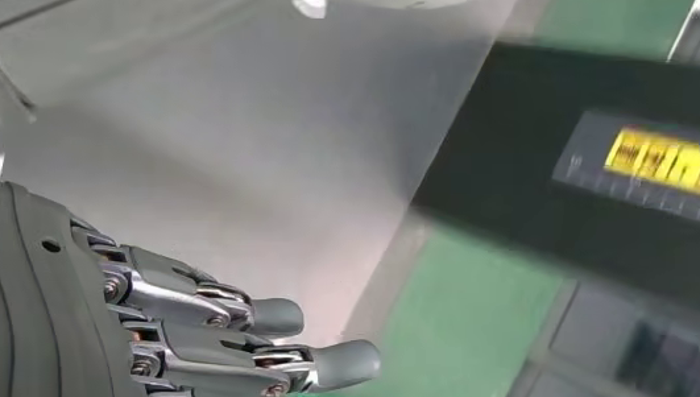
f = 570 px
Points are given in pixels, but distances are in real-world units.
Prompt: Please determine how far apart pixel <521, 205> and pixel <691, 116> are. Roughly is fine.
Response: 11 cm

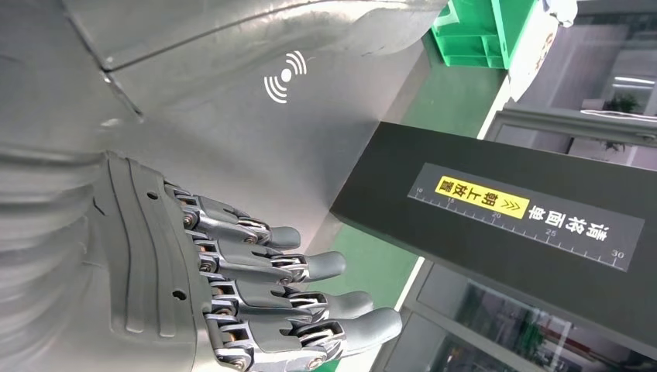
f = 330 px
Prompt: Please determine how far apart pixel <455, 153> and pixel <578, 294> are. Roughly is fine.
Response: 18 cm

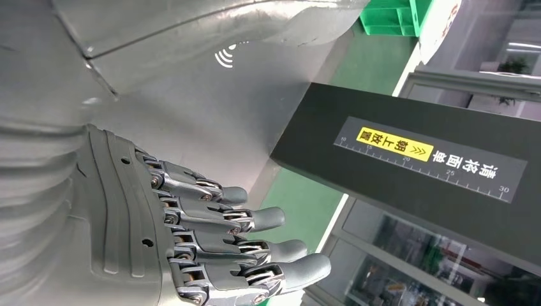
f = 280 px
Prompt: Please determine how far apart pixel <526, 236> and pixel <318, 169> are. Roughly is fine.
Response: 22 cm

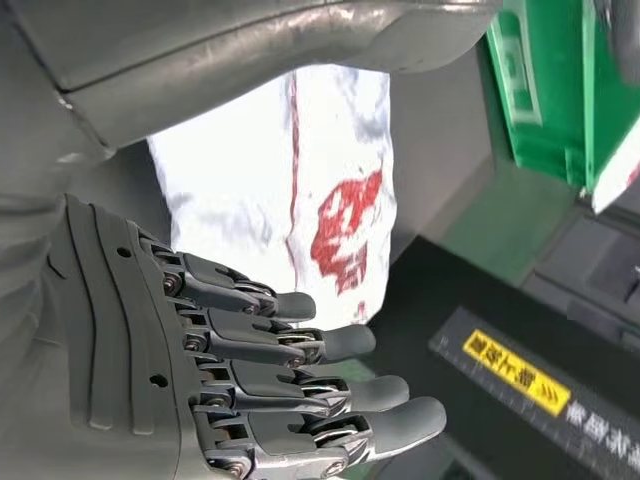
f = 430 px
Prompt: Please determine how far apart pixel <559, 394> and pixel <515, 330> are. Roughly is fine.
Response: 6 cm

